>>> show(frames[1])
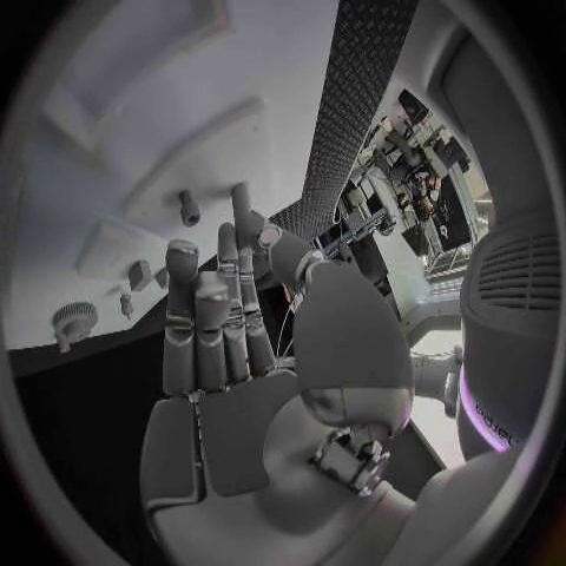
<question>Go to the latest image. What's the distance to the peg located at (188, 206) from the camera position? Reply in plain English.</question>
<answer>The distance between the lens and the peg located at (188, 206) is 9.3 cm.</answer>
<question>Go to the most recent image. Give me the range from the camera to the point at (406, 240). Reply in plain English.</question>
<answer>The image puts the point at (406, 240) at a depth of 240.5 cm.</answer>
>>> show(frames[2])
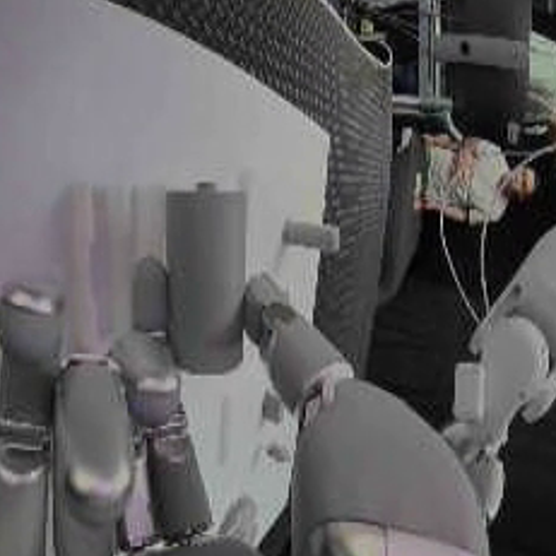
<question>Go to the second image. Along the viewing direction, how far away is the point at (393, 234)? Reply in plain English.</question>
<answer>The point at (393, 234) sits 141.8 cm from the camera.</answer>
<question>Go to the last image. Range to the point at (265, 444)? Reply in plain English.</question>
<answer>The distance from the camera to the point at (265, 444) comes out to 29.7 cm.</answer>
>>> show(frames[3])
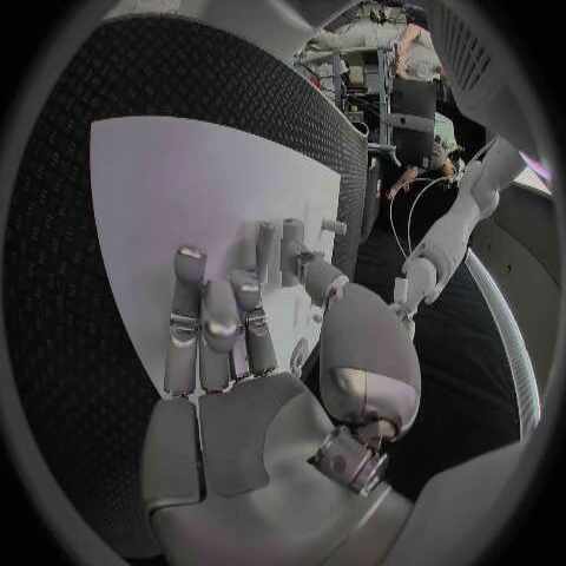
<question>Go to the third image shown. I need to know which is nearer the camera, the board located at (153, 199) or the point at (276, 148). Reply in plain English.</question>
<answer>Of the point at (276, 148) and the board located at (153, 199), the one nearer the lens is the board located at (153, 199).</answer>
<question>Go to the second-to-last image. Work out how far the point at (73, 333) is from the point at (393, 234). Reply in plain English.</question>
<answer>Taking depth into account, the point at (73, 333) and the point at (393, 234) are 144.8 cm apart.</answer>
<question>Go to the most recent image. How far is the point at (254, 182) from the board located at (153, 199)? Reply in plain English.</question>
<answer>The direct distance between the point at (254, 182) and the board located at (153, 199) works out to 8.8 cm.</answer>
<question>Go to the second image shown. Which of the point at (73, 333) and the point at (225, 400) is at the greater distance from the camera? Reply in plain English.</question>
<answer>Looking at the point at (73, 333) and the point at (225, 400), the one further back is the point at (225, 400).</answer>
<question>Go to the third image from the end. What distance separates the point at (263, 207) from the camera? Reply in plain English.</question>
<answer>Along the camera's viewing axis, the point at (263, 207) is 19.8 cm out.</answer>
